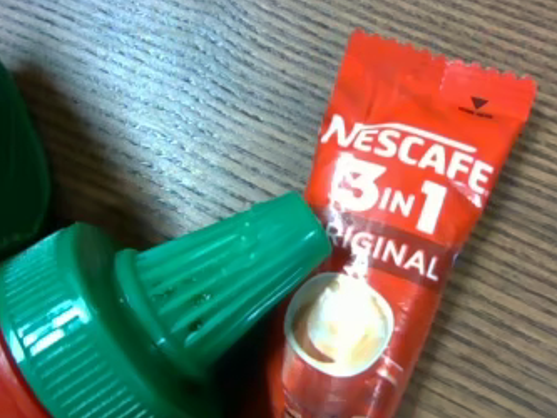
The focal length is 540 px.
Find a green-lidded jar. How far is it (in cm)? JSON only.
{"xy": [122, 318], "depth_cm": 7.2}
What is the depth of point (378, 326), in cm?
8.8
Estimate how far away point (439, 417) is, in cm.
9.7
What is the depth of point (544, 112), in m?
0.098
